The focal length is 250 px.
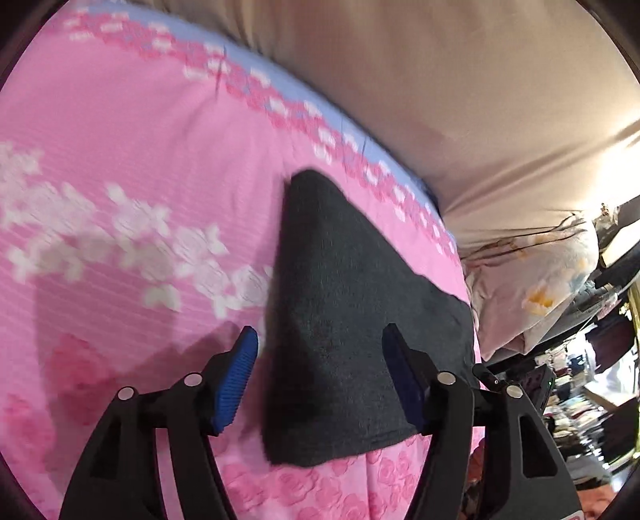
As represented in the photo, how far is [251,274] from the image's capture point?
15.5 cm

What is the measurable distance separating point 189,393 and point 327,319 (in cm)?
11.0

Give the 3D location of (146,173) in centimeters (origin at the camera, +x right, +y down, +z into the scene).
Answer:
(-11.2, -6.1, 12.1)

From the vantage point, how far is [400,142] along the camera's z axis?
1.526 feet

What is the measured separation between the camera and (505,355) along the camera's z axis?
2.380ft

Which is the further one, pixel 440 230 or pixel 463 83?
pixel 440 230

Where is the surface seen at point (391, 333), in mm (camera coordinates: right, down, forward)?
(33, 31, 110)

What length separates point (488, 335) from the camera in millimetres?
647

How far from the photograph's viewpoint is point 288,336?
14.5 cm

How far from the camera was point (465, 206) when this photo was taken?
1.914ft

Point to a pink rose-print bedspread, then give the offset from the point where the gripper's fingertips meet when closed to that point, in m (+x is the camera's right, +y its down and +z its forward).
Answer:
(140, 160), offset (-0.120, -0.106, -0.011)

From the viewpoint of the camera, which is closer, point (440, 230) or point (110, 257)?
point (110, 257)

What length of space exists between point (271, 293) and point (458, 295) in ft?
1.746

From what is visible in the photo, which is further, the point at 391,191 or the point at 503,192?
the point at 503,192

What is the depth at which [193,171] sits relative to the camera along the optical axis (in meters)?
0.150

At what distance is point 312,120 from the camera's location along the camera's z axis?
331 millimetres

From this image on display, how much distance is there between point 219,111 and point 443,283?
19.11 inches

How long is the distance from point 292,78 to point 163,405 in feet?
1.564

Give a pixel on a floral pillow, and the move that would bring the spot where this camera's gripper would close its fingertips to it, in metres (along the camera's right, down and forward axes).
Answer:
(532, 280), offset (0.635, 0.002, 0.415)
